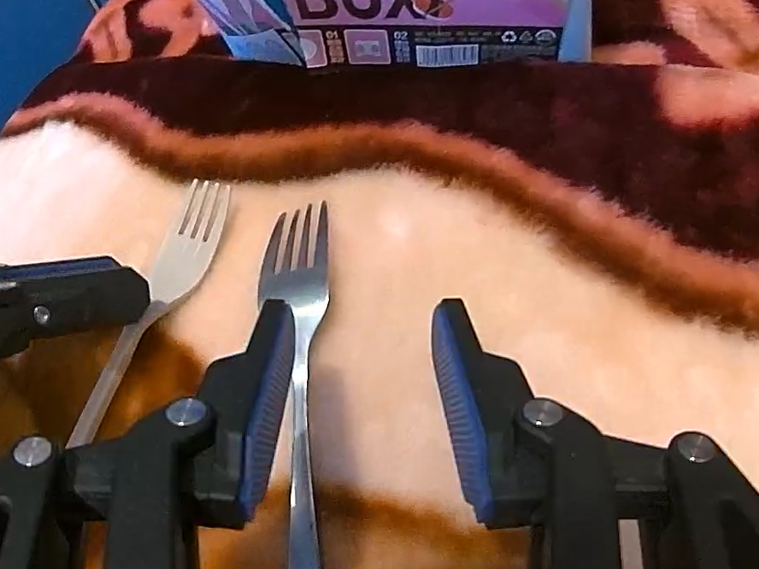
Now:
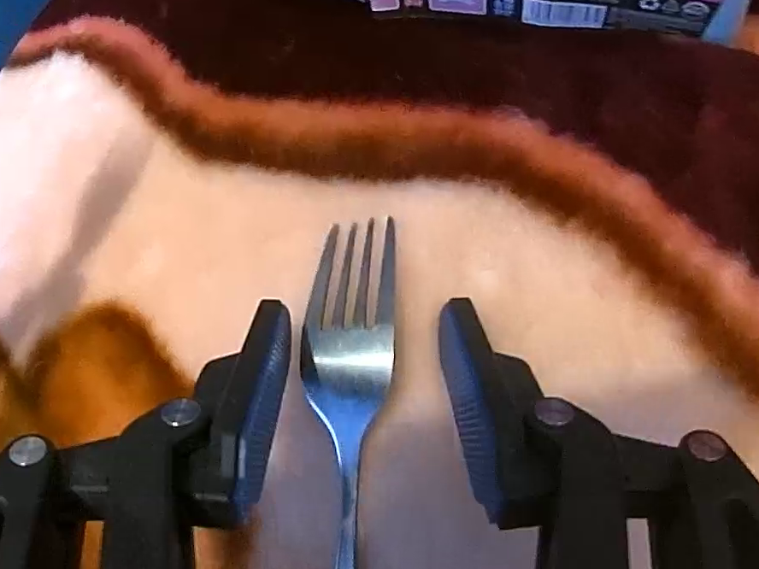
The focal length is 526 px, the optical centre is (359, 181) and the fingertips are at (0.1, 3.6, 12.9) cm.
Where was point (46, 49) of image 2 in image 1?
[38, 120]
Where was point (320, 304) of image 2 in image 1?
[271, 263]
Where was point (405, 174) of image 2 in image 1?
[333, 170]
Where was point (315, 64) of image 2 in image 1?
[266, 109]
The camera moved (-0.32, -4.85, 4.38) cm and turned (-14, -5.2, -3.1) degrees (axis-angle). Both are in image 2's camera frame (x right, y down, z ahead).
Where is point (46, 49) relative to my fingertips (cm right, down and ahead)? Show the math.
Same point in image 1: (38, 120)
Lens distortion: too large to triangulate
Depth ≈ 25.5 cm
Right of the camera ≈ -17.9 cm
Down from the camera ≈ -7.6 cm
From the fingertips = (right, down, depth) - fingertips = (-17.9, -7.6, 25.5) - (0.1, 3.6, 12.9) = (-18.0, -11.2, 12.6) cm
If I closed now, would that point be between the fingertips? no
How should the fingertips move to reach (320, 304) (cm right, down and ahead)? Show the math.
Same point in image 1: (271, 263)
Lens distortion: small
Corrected for the turn = (271, 263) rotated by (14, 5.2, 3.1) degrees = (319, 130)
Parallax in y = 130 - 304 = -174 px
Pixels from centre = 130 - 181 = -51 px
Depth = (focal length * move down - pixels from centre * move ahead) / parallax = (526 * (-4.85) - (-51) * 4.38) / (-174) = (-2551.1 - (-223.38)) / (-174) = -2327.72 / (-174) = 13.4 cm
Right of the camera = (x - centre x) * depth / focal length = (320 - 359) * 13.4 / 526 = -1.0 cm
Down from the camera = (y - centre y) * depth / focal length = (304 - 181) * 13.4 / 526 = 3.1 cm
From the fingertips = (right, down, depth) - fingertips = (-1.0, 3.1, 13.4) - (0.1, 3.6, 12.9) = (-1.1, -0.5, 0.5) cm
If I closed now, would that point be between the fingertips? maybe
